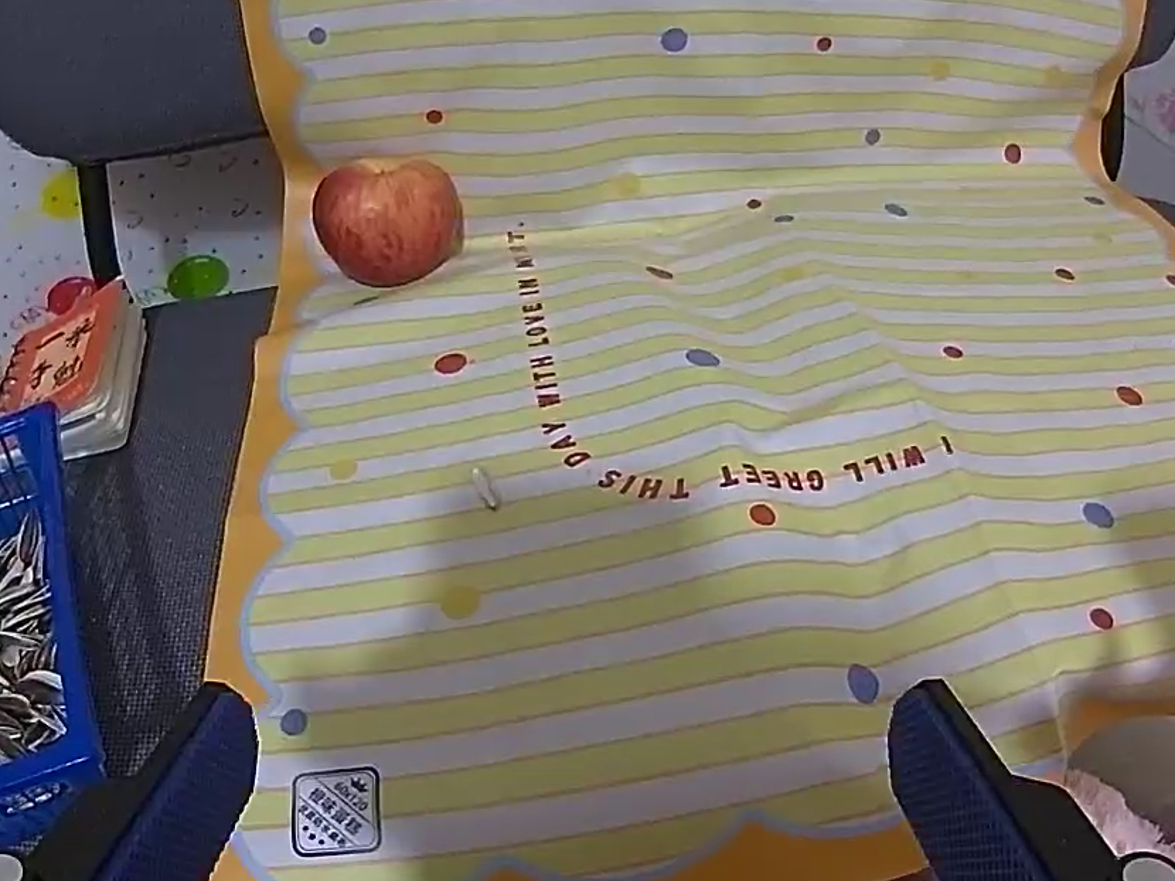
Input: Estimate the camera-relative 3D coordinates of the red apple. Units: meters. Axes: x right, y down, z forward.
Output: [-0.091, -0.123, 0.433]
